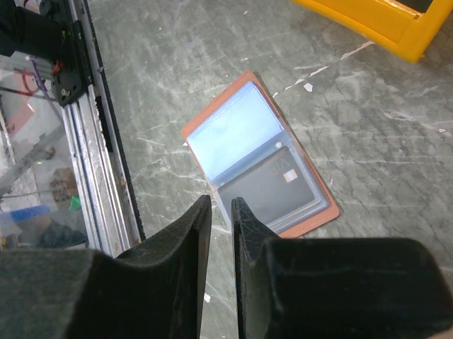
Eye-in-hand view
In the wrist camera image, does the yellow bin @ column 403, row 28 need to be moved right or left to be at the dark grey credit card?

Left

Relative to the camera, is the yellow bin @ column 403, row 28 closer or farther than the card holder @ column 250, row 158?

Closer

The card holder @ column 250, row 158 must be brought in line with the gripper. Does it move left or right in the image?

Left

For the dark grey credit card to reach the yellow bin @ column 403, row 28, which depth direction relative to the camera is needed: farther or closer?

Closer

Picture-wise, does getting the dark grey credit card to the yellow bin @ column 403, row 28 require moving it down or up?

Up

